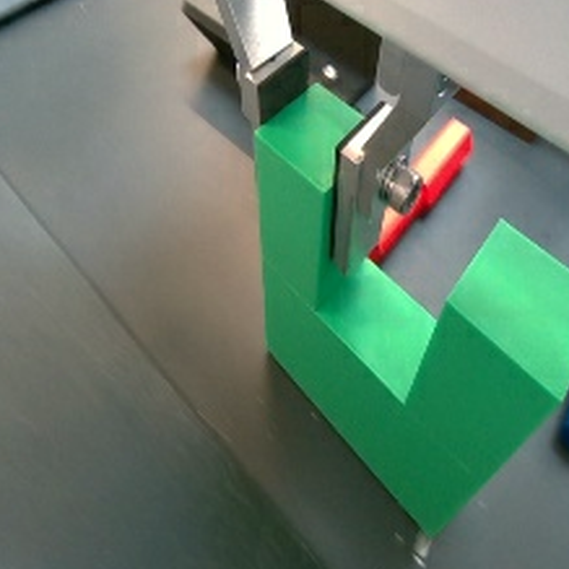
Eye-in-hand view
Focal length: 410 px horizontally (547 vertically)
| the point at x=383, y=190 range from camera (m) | 0.116 |
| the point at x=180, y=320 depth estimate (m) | 0.218 |
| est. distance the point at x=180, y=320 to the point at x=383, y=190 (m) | 0.137 |
